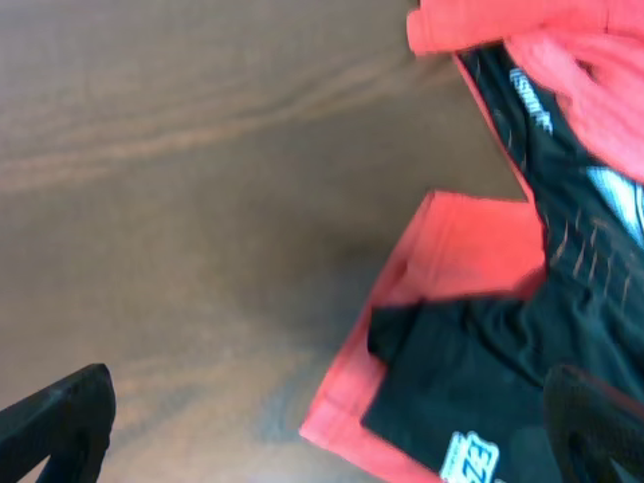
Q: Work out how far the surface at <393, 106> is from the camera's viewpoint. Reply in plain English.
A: Relative to the camera, the surface at <393, 106> sits at a depth of 34.0 cm.
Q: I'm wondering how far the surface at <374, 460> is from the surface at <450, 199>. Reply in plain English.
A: The distance of the surface at <450, 199> from the surface at <374, 460> is about 17.2 cm.
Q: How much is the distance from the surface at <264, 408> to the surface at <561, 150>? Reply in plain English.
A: In the real scene, the surface at <264, 408> and the surface at <561, 150> are separated by 25.0 cm, point to point.
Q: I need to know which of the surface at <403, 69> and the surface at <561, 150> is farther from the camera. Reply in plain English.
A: Seen from the camera, of the surface at <403, 69> and the surface at <561, 150> the further one is the surface at <403, 69>.
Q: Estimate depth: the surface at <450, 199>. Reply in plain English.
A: Relative to the camera, the surface at <450, 199> sits at a depth of 30.0 cm.
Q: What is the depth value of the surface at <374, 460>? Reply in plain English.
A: Relative to the camera, the surface at <374, 460> sits at a depth of 23.9 cm.
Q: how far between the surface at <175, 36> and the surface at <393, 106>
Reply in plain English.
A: A string stretched from the surface at <175, 36> to the surface at <393, 106> would measure 20.7 cm.
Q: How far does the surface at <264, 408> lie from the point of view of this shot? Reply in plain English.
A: From the viewpoint of this photo, the surface at <264, 408> is 25.8 cm away.
